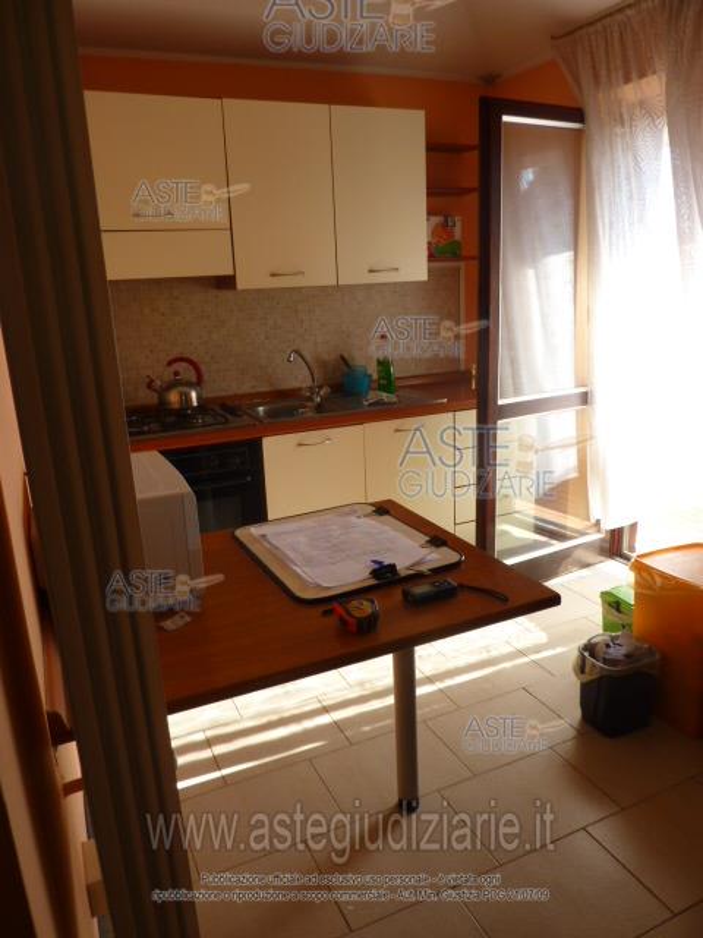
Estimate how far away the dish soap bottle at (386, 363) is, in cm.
328.3
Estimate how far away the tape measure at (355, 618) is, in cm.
131.0
